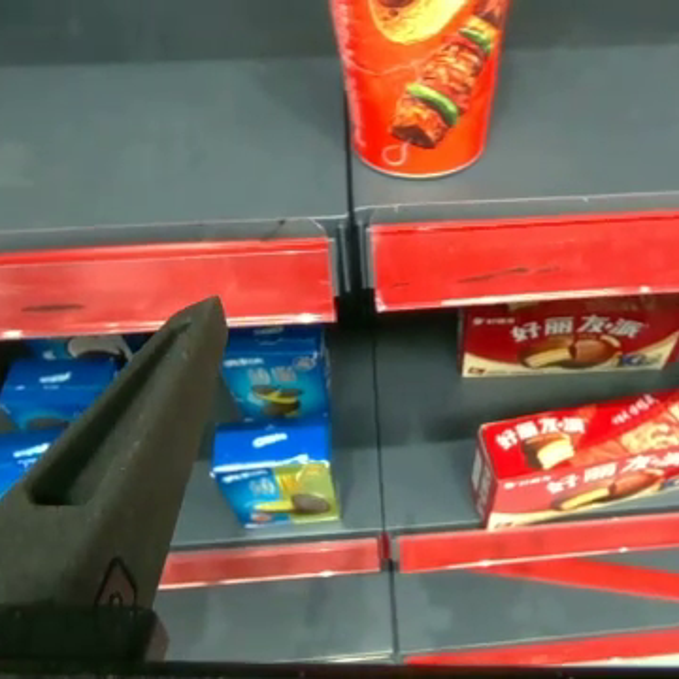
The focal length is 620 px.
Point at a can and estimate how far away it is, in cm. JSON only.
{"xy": [419, 46], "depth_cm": 24.0}
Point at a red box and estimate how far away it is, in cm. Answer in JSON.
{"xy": [570, 461], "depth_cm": 54.5}
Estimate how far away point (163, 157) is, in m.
0.30
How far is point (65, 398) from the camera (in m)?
0.56
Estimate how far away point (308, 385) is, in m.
0.60
